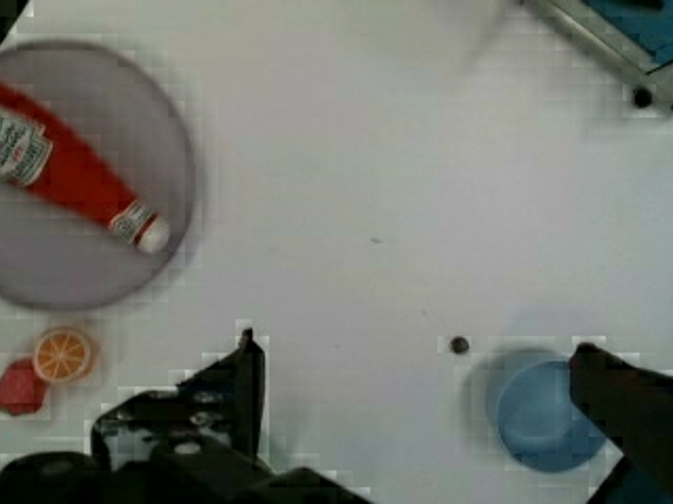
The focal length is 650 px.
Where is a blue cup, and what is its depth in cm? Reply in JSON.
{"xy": [539, 418], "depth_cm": 59.0}
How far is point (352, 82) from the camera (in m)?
0.616
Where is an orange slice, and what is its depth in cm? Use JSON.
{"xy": [64, 353], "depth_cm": 54.9}
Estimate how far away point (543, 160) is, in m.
0.611
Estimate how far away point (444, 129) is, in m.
0.615
